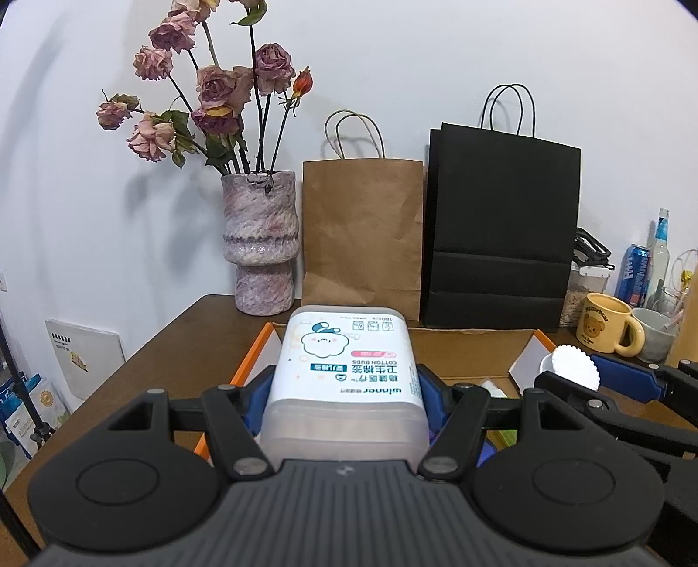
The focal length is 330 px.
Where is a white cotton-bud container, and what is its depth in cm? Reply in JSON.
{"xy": [345, 394], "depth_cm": 11.6}
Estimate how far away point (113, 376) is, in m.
0.351
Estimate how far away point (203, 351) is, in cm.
43.7
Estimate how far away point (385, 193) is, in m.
0.519
